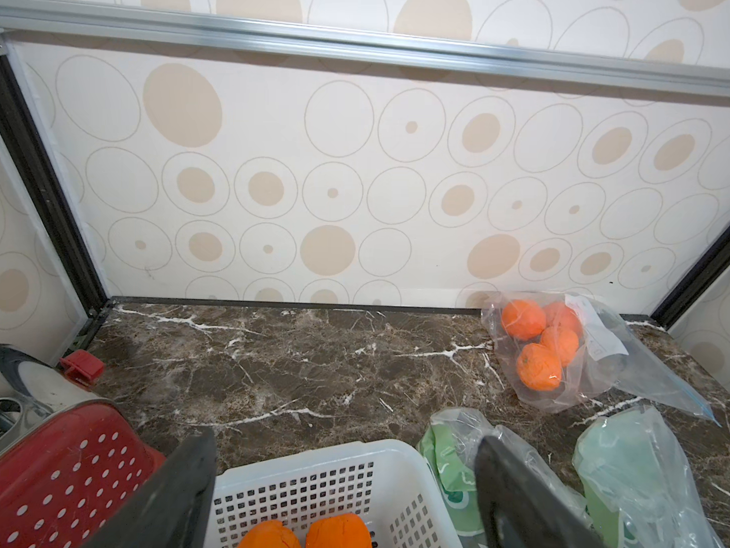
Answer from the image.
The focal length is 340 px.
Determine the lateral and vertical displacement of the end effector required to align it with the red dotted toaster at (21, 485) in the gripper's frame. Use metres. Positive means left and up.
(0.23, -0.15)
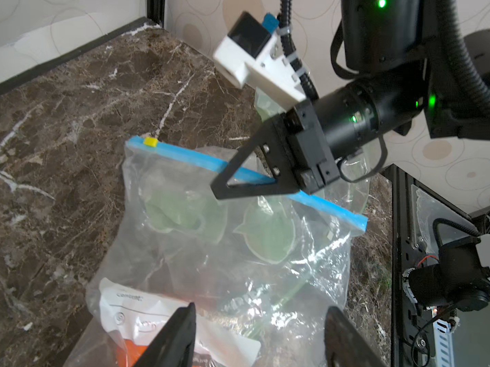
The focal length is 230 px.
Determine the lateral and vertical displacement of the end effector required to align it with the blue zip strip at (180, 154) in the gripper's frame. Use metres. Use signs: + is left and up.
(0.08, 0.01)
